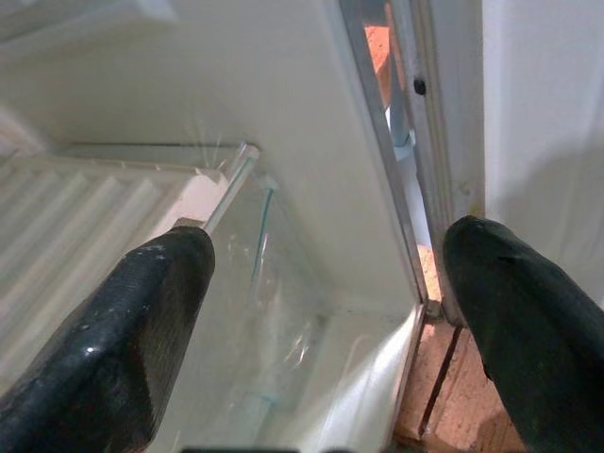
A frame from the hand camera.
Prompt: Give me the range from the camera to pixel (147, 437). (in cm)
Response: approx. 6.7 centimeters

Prompt: depth from camera for pixel (551, 21)
(in cm)
Response: approx. 14.2 centimeters

Prompt: So which is further, pixel (420, 143) or pixel (565, 313)?
Response: pixel (420, 143)

Prompt: Estimate the distance between the camera and pixel (36, 35). (in cm)
Response: approx. 24.0 centimeters

Prompt: Depth reading at pixel (110, 221)? (in cm)
Response: approx. 20.4 centimeters

